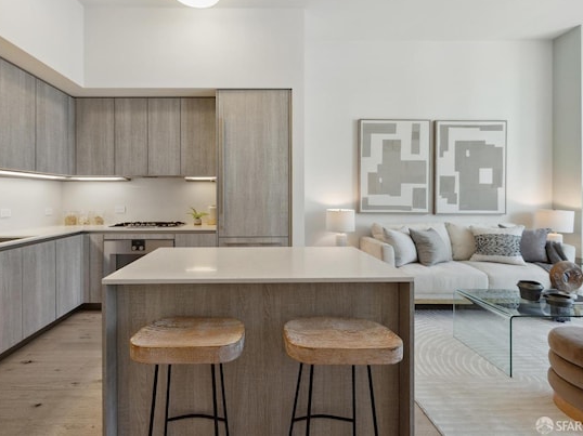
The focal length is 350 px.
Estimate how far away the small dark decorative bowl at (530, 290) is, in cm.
259.5
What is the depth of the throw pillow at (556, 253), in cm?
376.0
